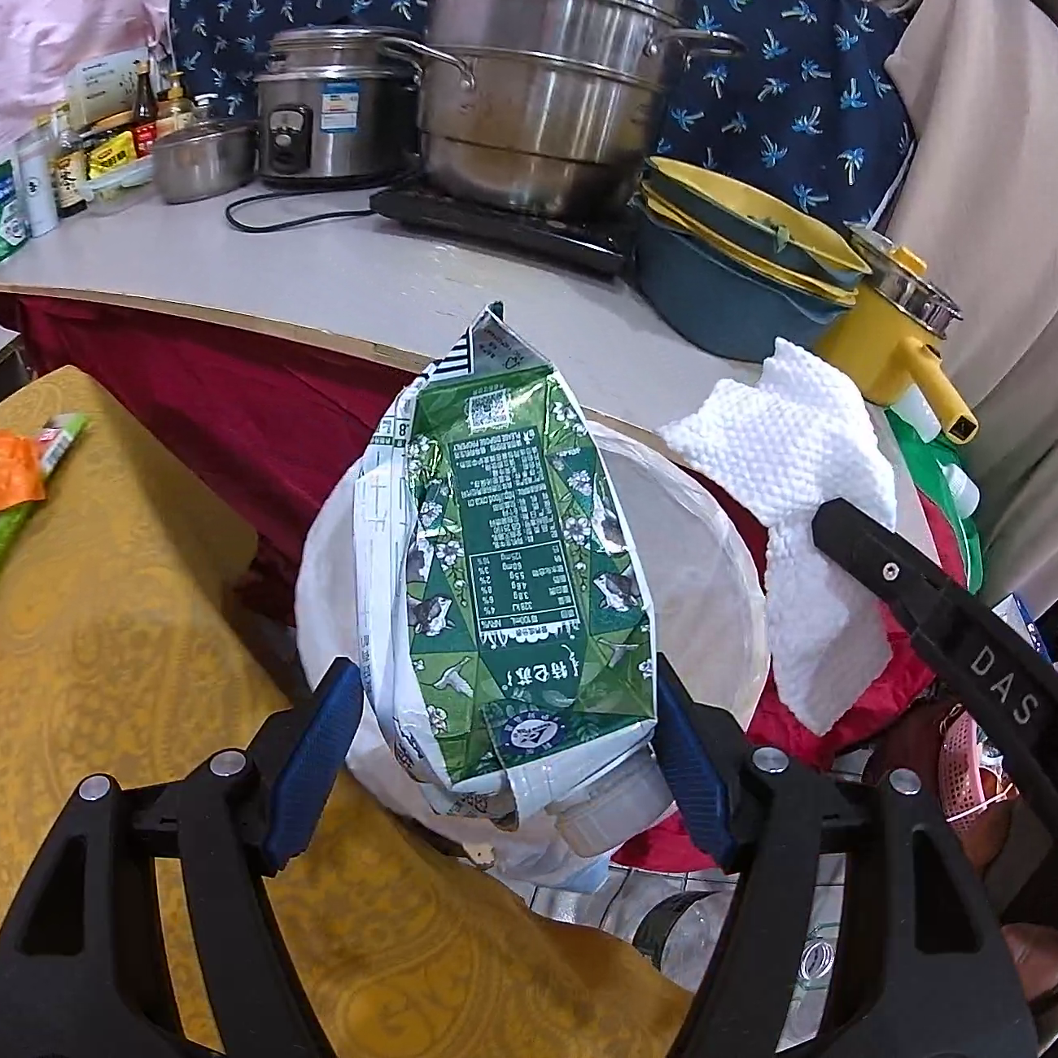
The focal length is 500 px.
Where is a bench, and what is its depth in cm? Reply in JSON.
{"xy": [88, 652], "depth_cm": 19.5}
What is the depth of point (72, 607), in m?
0.207
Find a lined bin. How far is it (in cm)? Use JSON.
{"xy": [731, 570], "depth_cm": 28.0}
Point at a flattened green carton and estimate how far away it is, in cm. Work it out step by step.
Position in the image: (519, 595)
Opposite edges: (353, 610), (649, 588)
Size in pixels = sqrt((649 - 353)^2 + (610 - 588)^2) = 297 px
Actual size: about 7.5 cm
Depth = focal length * actual size / size in pixels = 500 * 7.5 / 297 = 12.6 cm
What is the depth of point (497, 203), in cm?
43.3
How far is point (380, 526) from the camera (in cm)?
13.5
